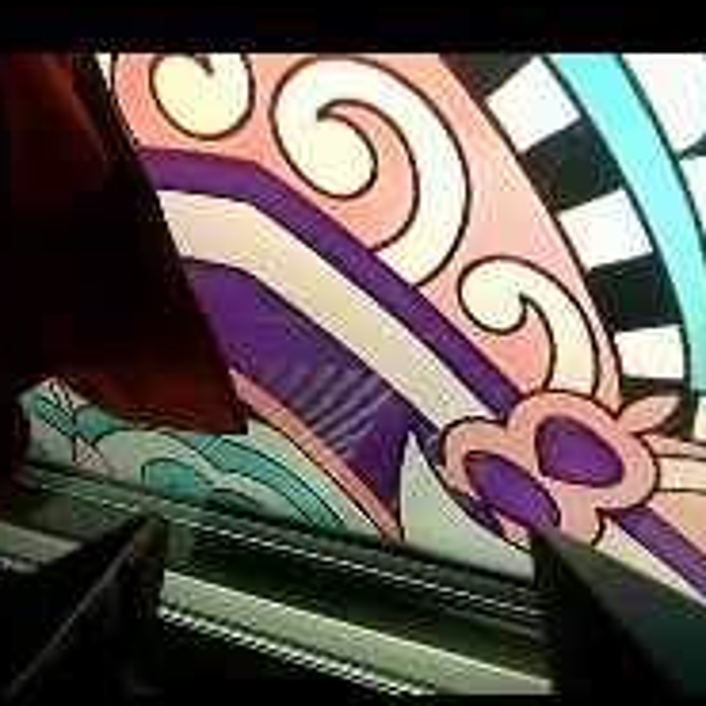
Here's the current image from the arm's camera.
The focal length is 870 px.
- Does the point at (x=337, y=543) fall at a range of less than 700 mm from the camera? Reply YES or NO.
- YES.
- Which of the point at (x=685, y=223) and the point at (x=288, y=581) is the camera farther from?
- The point at (x=288, y=581).
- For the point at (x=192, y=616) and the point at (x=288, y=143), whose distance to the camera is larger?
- The point at (x=192, y=616).
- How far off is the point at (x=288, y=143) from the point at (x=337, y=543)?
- 159 mm.
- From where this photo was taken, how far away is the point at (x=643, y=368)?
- 216 mm.
